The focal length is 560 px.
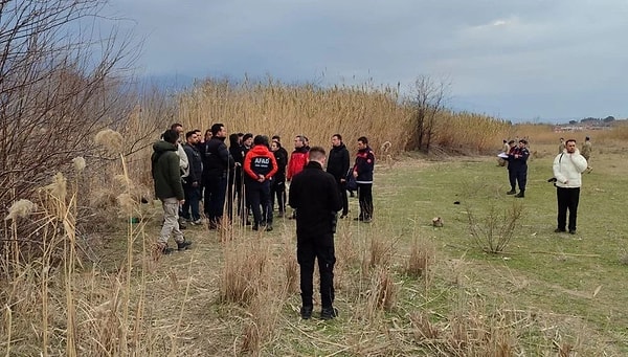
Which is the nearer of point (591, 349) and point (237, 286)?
point (591, 349)

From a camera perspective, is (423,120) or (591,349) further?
(423,120)

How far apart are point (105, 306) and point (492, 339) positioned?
9.05 ft

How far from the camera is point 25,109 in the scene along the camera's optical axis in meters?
5.39

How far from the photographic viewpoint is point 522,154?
15.6 meters

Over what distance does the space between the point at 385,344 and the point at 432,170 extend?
69.4ft

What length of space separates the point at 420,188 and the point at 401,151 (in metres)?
12.7

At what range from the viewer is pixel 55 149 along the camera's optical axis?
19.0 feet

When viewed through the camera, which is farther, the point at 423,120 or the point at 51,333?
the point at 423,120

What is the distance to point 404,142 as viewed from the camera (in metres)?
30.7

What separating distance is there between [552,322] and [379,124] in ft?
69.3

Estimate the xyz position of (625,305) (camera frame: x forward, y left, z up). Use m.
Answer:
(6.39, -3.56, -1.45)

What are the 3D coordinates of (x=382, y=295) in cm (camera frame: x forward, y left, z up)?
(569, -70, -119)

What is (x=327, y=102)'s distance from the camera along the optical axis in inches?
914

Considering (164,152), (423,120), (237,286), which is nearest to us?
(237,286)

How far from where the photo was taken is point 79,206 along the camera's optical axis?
6941mm

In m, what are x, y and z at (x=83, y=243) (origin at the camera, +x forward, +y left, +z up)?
(6.60, 2.72, -0.77)

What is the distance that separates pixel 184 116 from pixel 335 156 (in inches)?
285

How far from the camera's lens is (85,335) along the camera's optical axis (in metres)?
3.90

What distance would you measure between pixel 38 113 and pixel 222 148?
443 cm

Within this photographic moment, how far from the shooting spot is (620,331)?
18.1ft

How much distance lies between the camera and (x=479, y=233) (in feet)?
32.9

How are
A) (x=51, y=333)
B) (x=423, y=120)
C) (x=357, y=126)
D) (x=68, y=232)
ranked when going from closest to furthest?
(x=68, y=232)
(x=51, y=333)
(x=357, y=126)
(x=423, y=120)
